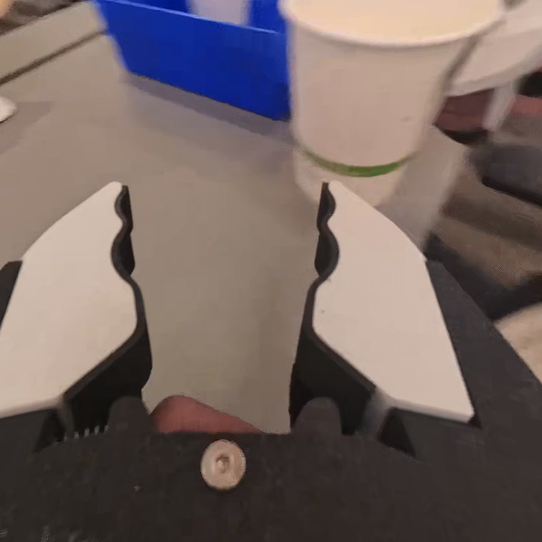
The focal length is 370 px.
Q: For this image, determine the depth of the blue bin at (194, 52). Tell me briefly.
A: Around 36.7 cm.
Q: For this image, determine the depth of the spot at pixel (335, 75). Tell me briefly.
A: Around 14.6 cm.
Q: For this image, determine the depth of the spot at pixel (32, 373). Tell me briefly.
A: Around 6.4 cm.
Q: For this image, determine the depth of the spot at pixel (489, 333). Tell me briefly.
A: Around 8.0 cm.
